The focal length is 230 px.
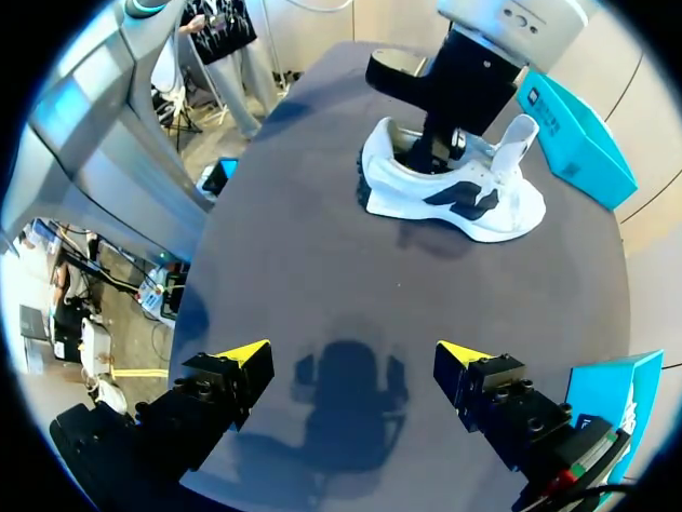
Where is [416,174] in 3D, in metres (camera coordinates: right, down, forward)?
(0.081, -0.089, 0.225)

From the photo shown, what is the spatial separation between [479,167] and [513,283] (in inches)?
6.82

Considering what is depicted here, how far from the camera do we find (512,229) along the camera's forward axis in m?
0.247

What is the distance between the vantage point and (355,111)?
39.1cm

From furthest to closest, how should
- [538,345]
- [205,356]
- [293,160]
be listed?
1. [293,160]
2. [538,345]
3. [205,356]

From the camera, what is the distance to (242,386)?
0.075 m

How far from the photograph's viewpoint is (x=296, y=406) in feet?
0.746

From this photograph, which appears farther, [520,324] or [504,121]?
[504,121]

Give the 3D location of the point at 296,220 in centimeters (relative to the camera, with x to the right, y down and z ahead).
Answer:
(-6.2, -4.9, 31.2)

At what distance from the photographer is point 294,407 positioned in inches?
8.94

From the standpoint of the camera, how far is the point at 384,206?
0.287 m

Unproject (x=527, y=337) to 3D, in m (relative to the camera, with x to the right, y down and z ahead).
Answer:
(0.262, 0.114, 0.224)

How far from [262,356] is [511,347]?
305 mm

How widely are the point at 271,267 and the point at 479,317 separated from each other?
10.98 inches

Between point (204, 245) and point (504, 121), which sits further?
point (504, 121)

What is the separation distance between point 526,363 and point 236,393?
346 mm

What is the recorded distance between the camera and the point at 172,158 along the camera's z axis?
0.494 meters

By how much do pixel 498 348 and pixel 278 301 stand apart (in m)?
0.295

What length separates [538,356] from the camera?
21.1 centimetres

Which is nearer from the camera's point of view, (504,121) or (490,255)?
(490,255)

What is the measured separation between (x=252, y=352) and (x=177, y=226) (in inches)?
25.45

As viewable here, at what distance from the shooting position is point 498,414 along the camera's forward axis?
0.047 m

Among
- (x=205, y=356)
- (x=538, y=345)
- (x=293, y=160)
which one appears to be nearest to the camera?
(x=205, y=356)
